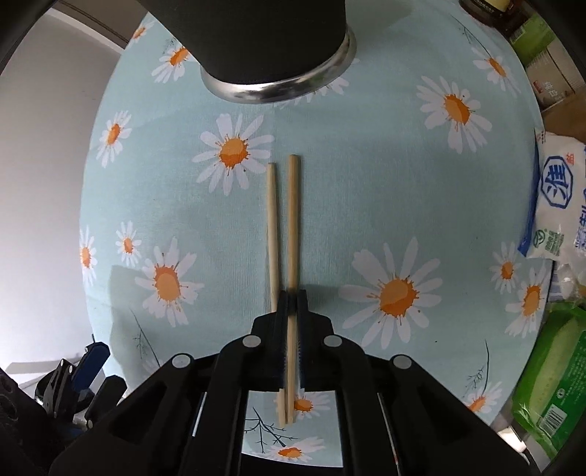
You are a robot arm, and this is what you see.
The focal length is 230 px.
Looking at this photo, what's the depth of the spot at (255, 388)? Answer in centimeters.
~6.6 centimeters.
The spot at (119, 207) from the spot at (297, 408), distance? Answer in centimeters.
~22.0 centimeters.
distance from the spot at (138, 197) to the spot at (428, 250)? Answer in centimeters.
~20.9 centimeters.
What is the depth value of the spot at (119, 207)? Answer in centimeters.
~15.3 centimeters.
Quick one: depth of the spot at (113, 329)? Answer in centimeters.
~16.8 centimeters.
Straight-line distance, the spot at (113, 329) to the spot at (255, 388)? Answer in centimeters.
~20.5 centimeters.
